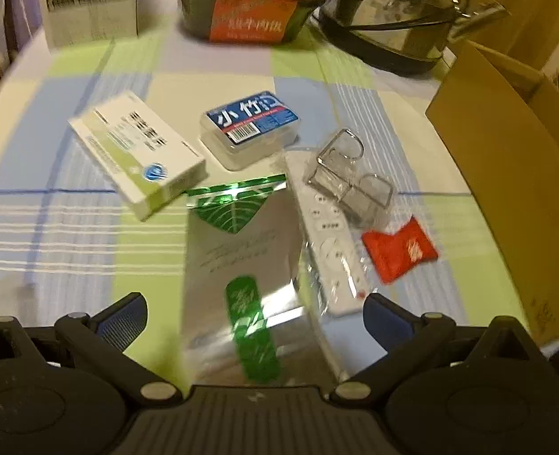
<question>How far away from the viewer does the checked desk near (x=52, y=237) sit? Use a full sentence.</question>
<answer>The distance between the lens and the checked desk near (x=52, y=237) is 8.6 in.</answer>
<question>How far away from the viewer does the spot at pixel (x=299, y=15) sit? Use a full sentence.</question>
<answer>The distance between the lens and the spot at pixel (x=299, y=15) is 14.7 in.</answer>
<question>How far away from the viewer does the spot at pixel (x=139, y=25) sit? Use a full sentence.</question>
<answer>The distance between the lens and the spot at pixel (x=139, y=25) is 15.3 in.</answer>
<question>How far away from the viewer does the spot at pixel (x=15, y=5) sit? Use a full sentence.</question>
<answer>The distance between the lens and the spot at pixel (x=15, y=5) is 33.2 in.</answer>
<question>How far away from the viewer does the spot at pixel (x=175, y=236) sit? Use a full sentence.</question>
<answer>The distance between the lens and the spot at pixel (x=175, y=236) is 9.7 in.</answer>
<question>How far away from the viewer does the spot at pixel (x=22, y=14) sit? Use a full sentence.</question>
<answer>The distance between the lens and the spot at pixel (x=22, y=14) is 35.7 in.</answer>
